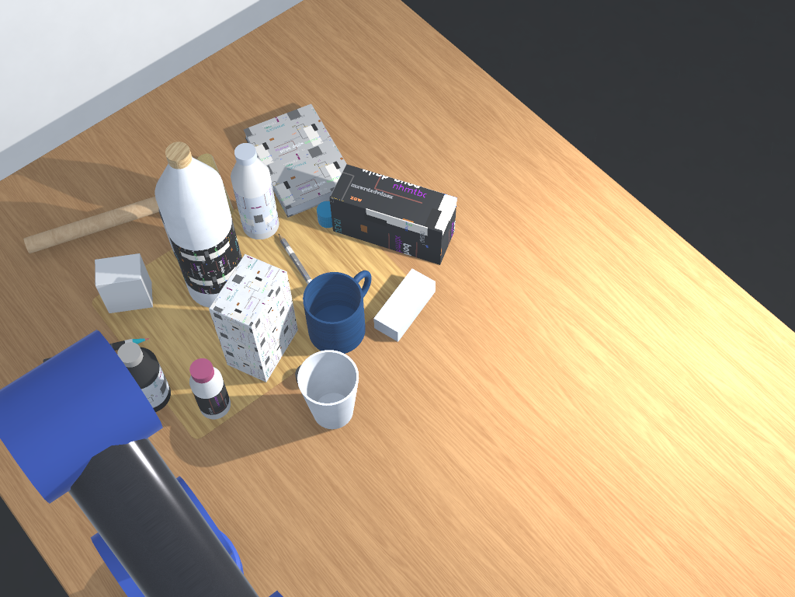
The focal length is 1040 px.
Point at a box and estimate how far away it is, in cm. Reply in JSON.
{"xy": [393, 214], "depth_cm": 149.7}
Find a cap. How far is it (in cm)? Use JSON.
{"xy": [324, 214], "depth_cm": 157.1}
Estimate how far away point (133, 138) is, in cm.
168.3
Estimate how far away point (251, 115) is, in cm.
170.5
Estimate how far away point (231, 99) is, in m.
1.723
